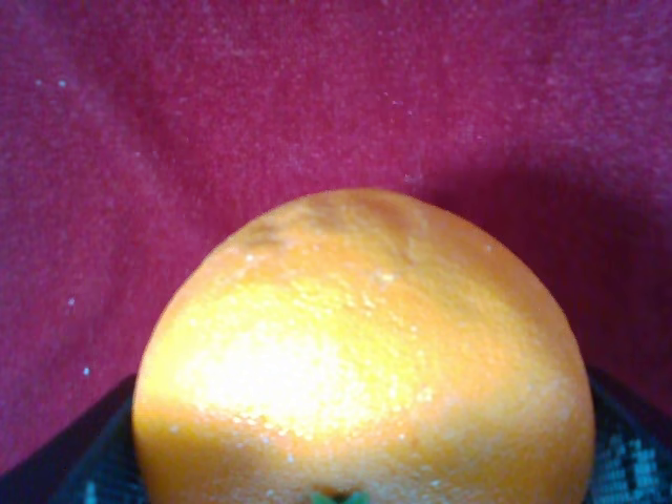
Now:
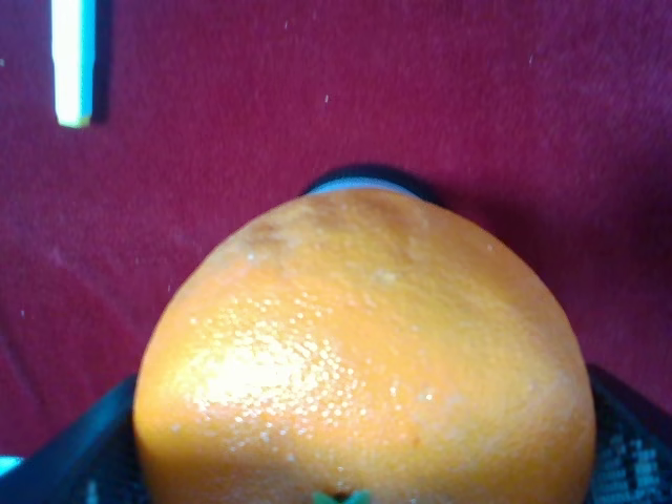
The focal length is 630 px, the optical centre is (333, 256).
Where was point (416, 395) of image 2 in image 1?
moved
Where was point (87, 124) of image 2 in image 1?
out of view
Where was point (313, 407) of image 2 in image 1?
moved
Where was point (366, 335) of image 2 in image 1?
moved
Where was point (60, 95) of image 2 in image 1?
out of view
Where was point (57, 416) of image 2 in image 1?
out of view
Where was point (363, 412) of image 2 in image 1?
moved
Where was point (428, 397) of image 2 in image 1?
moved
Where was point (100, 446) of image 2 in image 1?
on the gripper
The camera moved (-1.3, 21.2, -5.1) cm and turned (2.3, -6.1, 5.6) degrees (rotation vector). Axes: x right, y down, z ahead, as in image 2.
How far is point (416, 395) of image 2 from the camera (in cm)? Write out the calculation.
Same point in image 1: it moved, so can't triangulate
Depth by eye ~ 8.4 cm
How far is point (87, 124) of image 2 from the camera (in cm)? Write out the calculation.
Same point in image 1: out of view, so can't triangulate
Depth by eye ~ 30.9 cm
